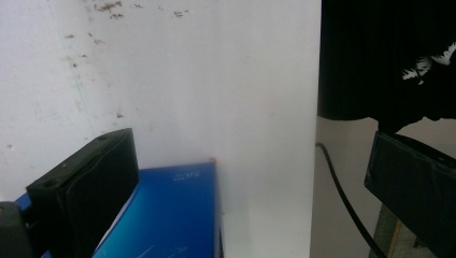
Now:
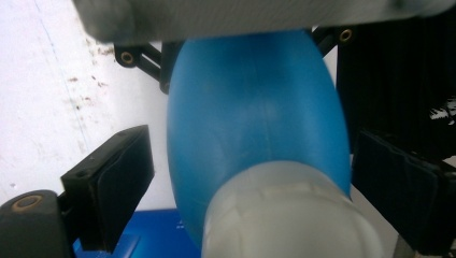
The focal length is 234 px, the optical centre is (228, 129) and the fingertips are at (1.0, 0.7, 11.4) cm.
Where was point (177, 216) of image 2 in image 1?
[177, 171]
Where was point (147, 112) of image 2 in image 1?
[144, 70]
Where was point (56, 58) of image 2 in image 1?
[52, 14]
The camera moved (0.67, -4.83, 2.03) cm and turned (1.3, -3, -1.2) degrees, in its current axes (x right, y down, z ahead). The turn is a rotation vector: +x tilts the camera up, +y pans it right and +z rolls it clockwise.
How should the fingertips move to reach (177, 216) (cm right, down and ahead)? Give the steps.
Same point in image 1: (177, 171)
Lens distortion: small
With the camera's turn undone = (177, 171) rotated by (-1.3, 3, 1.2) degrees = (189, 175)
Shift in y = 175 - 216 = -41 px
Pixels from centre = 175 - 129 = 46 px
Depth = (focal length × move down - pixels from centre × move ahead) / shift = (234 × (-4.83) - 46 × 2.03) / (-41) = (-1130.22 - 93.38) / (-41) = -1223.6 / (-41) = 29.8 cm
Right of the camera ≈ -6.4 cm
Down from the camera ≈ 11.2 cm
Offset = (right, down, depth) - fingertips = (-6.4, 11.2, 29.8) - (1.0, 0.7, 11.4) = (-7.4, 10.5, 18.4) cm
Is that point where the fingertips would close? no
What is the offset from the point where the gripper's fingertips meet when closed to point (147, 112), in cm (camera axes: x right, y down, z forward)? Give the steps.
Same point in image 1: (144, 70)
Lens distortion: small
With the camera's turn undone = (144, 70) rotated by (-1.3, 3, 1.2) degrees = (159, 75)
Shift in y = 75 - 112 = -37 px
Pixels from centre = 75 - 129 = -54 px
Depth = (focal length × move down - pixels from centre × move ahead) / shift = (234 × (-4.83) - (-54) × 2.03) / (-37) = (-1130.22 - (-109.62)) / (-37) = -1020.6 / (-37) = 27.6 cm
Right of the camera = (x - centre x) × depth / focal length = (147 - 228) × 27.6 / 234 = -9.6 cm
Down from the camera = (y - centre y) × depth / focal length = (112 - 129) × 27.6 / 234 = -2.0 cm
Offset = (right, down, depth) - fingertips = (-9.6, -2.0, 27.6) - (1.0, 0.7, 11.4) = (-10.6, -2.7, 16.2) cm
Is that point where the fingertips would close? no
